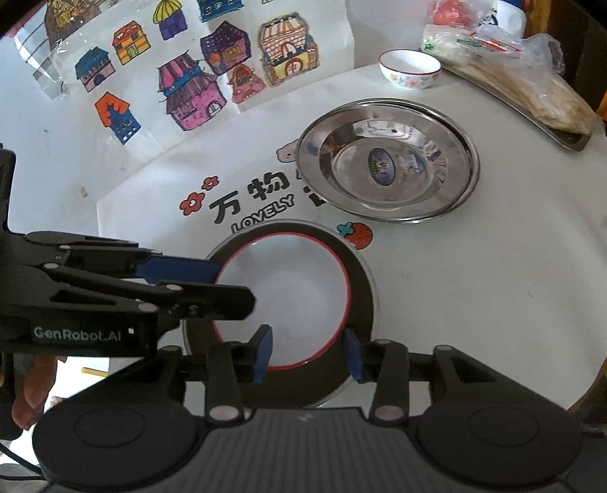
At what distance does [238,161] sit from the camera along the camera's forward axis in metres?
0.31

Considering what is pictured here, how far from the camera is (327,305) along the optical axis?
0.15 m

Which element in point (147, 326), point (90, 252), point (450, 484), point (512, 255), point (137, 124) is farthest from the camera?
point (137, 124)

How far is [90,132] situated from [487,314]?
19.13 inches

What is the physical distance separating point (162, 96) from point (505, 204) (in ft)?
1.36

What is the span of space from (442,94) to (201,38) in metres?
0.32

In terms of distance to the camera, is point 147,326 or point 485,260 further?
point 485,260

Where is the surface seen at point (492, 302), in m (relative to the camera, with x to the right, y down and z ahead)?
(0.147, 0.031, 0.187)

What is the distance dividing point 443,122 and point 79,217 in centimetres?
52.7

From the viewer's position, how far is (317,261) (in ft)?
0.52

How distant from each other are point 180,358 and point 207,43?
1.157 ft

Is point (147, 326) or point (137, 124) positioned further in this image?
point (137, 124)

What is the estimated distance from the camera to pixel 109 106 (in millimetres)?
251

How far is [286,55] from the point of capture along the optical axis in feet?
1.01

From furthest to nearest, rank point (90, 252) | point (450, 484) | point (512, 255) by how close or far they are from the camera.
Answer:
point (512, 255), point (90, 252), point (450, 484)

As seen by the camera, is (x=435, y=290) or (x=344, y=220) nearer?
(x=435, y=290)

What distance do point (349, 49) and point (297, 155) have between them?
244 millimetres

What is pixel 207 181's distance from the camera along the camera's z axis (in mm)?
303

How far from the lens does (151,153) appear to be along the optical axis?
341mm

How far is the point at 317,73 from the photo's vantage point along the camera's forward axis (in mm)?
345

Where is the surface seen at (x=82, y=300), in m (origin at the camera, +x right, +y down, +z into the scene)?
(-0.078, 0.013, 0.074)

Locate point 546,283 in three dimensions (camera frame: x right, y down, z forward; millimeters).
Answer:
(209, 17, 179)

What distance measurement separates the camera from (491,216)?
216mm
